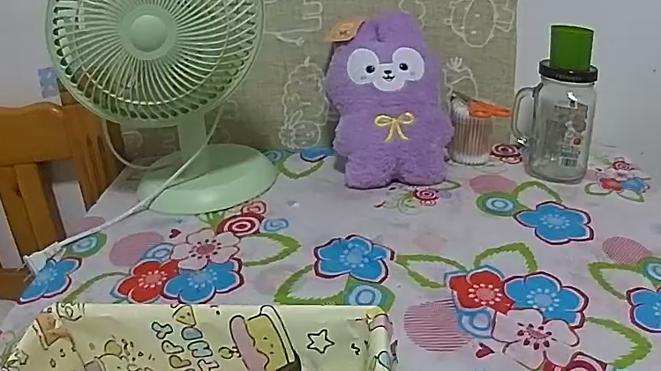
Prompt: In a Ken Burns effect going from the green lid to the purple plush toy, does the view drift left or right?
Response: left

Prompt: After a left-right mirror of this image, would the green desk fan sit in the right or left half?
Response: right

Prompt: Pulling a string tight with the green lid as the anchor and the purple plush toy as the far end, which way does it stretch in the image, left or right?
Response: left

